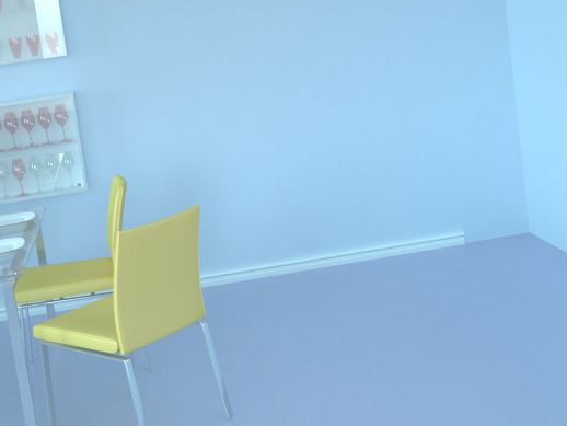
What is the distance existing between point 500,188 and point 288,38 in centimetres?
129

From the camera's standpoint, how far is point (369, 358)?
3.52 meters

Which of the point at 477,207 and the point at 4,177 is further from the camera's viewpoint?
the point at 477,207

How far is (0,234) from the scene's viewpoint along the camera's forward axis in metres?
3.49

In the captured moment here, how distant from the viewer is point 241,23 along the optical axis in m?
4.51

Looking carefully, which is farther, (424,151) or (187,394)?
(424,151)

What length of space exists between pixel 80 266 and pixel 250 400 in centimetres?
95

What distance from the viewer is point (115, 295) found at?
281 cm

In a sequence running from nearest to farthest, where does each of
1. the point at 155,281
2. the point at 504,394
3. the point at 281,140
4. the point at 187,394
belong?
the point at 155,281 → the point at 504,394 → the point at 187,394 → the point at 281,140

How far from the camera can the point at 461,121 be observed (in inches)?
189

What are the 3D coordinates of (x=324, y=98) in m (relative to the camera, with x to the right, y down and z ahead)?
(0.20, -0.55, 4.64)

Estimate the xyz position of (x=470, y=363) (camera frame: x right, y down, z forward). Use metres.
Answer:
(0.62, 0.50, 3.37)

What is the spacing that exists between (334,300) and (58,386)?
4.11 ft

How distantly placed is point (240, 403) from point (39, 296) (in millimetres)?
845

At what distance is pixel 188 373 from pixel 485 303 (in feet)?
4.01

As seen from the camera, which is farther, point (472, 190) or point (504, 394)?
point (472, 190)

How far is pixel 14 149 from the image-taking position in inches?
168

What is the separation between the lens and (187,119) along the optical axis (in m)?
4.54

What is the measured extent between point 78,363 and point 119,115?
48.5 inches

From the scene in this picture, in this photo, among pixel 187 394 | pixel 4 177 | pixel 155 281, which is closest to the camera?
pixel 155 281

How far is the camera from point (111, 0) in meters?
4.38

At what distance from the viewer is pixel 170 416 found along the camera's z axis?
3.21 metres

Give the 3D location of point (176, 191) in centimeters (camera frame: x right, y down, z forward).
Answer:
(-51, -10, 460)
